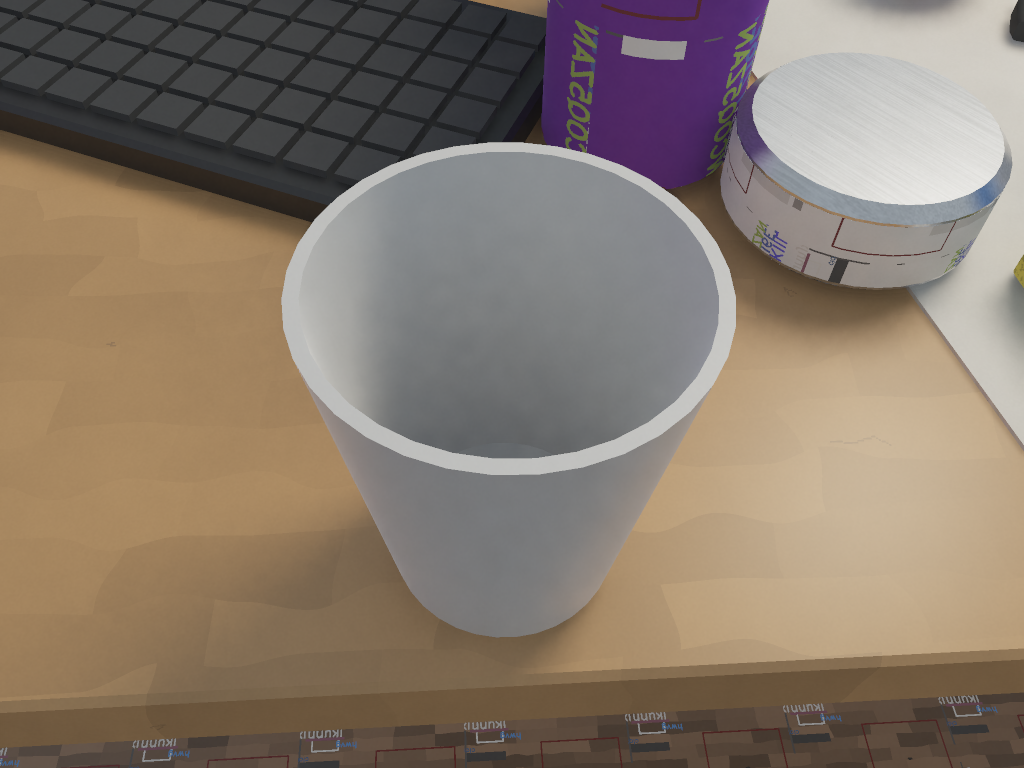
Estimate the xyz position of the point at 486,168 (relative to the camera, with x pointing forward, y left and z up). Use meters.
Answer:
(0.191, 0.005, 0.045)

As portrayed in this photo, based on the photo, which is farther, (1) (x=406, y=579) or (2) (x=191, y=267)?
(2) (x=191, y=267)

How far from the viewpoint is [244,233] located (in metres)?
0.305

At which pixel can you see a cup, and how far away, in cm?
(507, 362), 23.0 cm

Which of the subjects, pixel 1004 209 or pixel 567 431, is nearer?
pixel 567 431

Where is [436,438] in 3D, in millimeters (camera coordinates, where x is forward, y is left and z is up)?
(240, 20, -14)

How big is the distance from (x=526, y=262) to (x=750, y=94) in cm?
13.5

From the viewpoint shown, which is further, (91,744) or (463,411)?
(91,744)

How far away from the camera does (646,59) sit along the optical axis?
274mm

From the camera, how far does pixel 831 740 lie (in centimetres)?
91.2

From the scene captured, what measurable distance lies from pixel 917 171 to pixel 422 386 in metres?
0.164

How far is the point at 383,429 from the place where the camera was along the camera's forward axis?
0.479 ft

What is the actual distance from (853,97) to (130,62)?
253 millimetres

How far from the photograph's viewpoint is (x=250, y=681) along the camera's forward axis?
21.4cm

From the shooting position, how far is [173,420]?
258mm

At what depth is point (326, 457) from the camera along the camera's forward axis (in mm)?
252

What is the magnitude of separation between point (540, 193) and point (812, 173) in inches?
4.55

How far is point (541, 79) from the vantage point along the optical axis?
33.8cm
